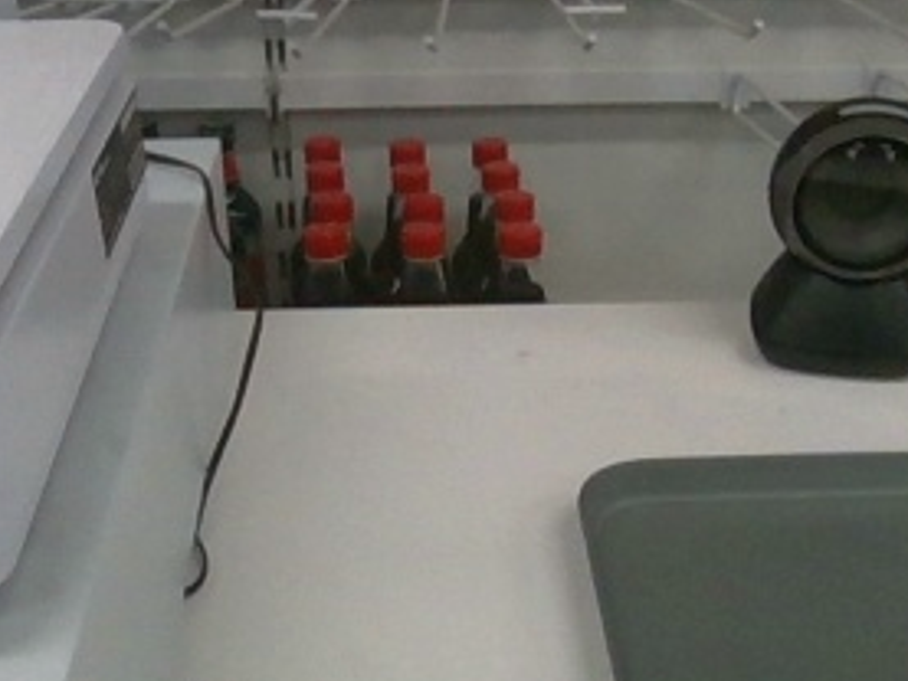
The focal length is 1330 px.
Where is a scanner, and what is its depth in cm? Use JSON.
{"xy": [857, 234], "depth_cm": 66.1}
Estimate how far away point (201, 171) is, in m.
0.607
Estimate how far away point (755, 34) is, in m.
1.103
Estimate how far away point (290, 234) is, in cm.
114.6
